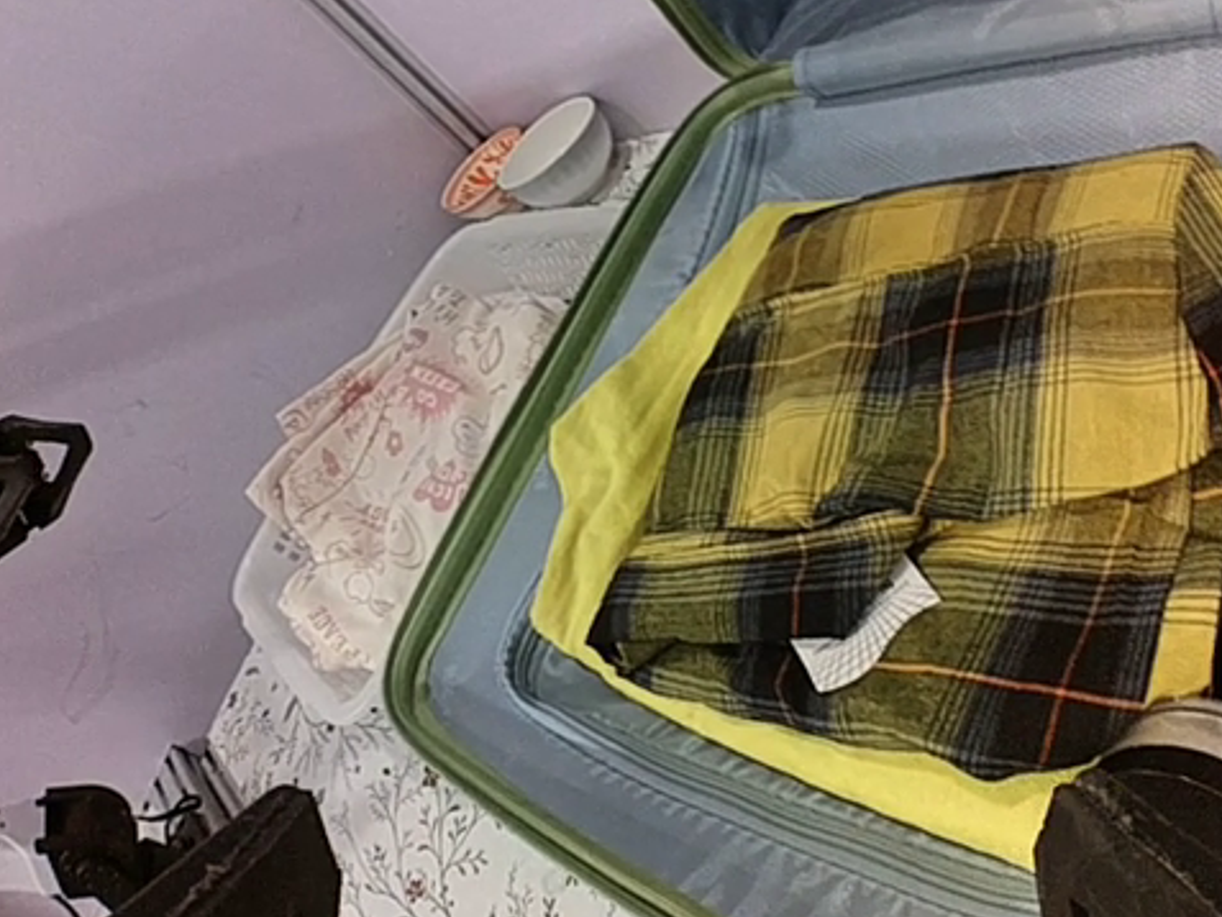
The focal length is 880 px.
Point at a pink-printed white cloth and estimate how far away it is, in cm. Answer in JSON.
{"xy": [382, 449], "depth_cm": 58.8}
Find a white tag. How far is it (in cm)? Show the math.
Location: (833, 664)
Edges: (808, 672), (928, 585)
Apparent span = sqrt((928 - 808)^2 + (672 - 585)^2) = 148 px
Real span: about 4.7 cm
Depth = focal length * real span / apparent span = 880 * 4.7 / 148 = 27.9 cm
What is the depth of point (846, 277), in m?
0.368
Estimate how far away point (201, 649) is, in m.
0.776
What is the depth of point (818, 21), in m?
0.511
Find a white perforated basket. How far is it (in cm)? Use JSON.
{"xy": [536, 254], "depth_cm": 60.7}
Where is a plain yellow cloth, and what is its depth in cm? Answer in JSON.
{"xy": [611, 441], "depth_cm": 40.6}
